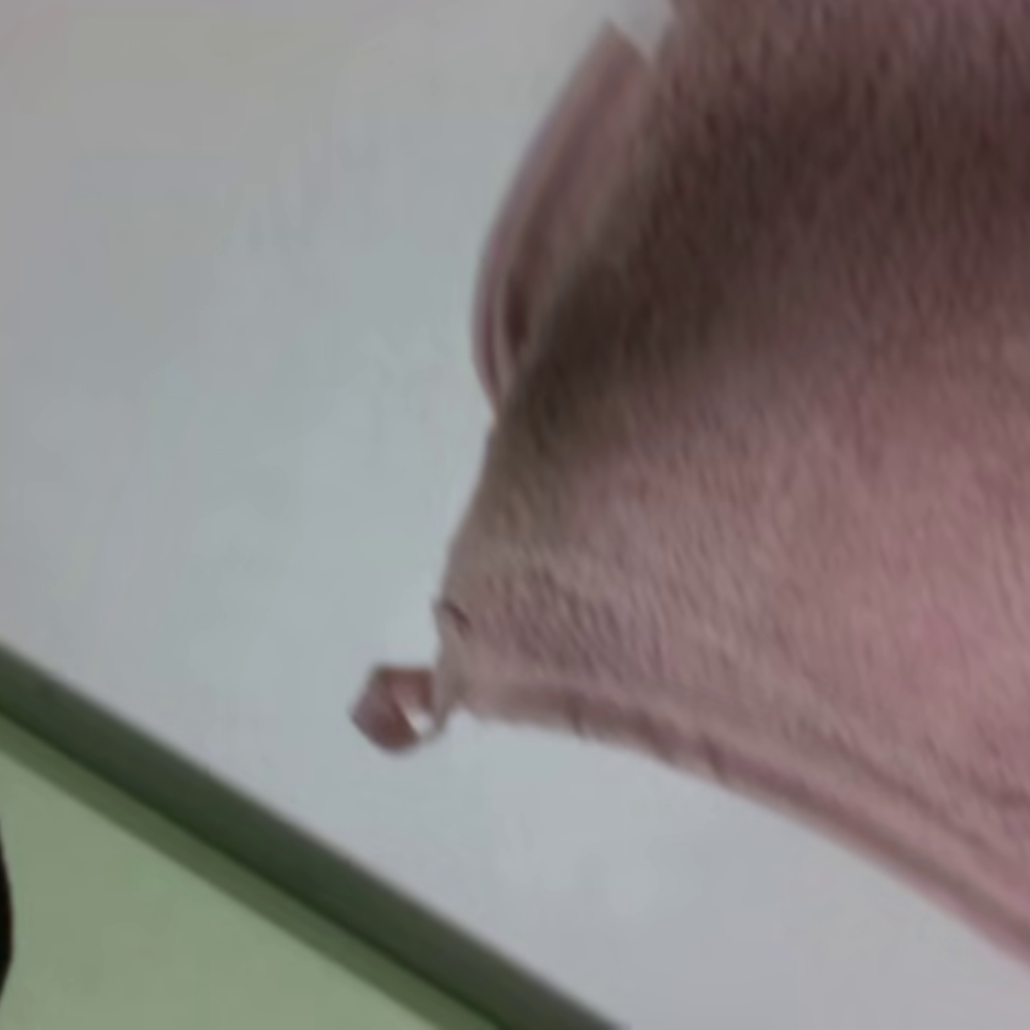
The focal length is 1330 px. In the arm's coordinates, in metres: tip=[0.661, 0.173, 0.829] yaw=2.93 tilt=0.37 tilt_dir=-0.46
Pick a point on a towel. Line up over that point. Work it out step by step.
Towel: at (844, 414)
Where the gripper would land: (711, 560)
Offset right in the image ≈ 0.016 m
Offset up in the image ≈ 0.024 m
Image right, in the arm's axes = (cos(yaw), sin(yaw)) = (cos(2.93), sin(2.93)) = (-0.978, 0.210)
Image up, in the arm's axes = (-sin(yaw), cos(yaw)) = (-0.210, -0.978)
Move = offset right × image right + offset up × image up = 0.016 × (-0.978, 0.210) + 0.024 × (-0.210, -0.978) = (-0.021, -0.020) m
Target = tip + move = (0.661, 0.173) + (-0.021, -0.020) = (0.640, 0.153) m
Length of the move = √((-0.021)² + (-0.020)²) = 0.029 m
Lined up already (within 0.02 m)? 0.029 ≥ 0.02, so no
